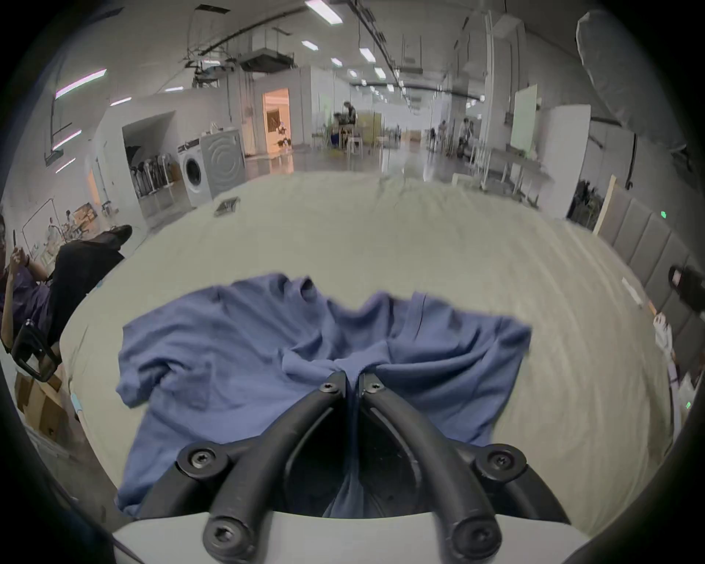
How much is the distance from the surface at (492, 264) to the surface at (418, 237)?
0.163m.
how far away is the surface at (418, 237) from the camera in this shot
0.414m.
From the camera's point of view, is the surface at (504, 227) or the surface at (500, 140) farther away?
The surface at (500, 140).
Of the surface at (452, 420) and the surface at (508, 193), which one is farther from the camera?
The surface at (508, 193).
Camera distance of the surface at (492, 264)?
0.346m.
What is the distance between the camera and the surface at (354, 235)?
0.411m.
Please compute the straight-line distance between the surface at (500, 140) and the surface at (504, 227).
5.677m.
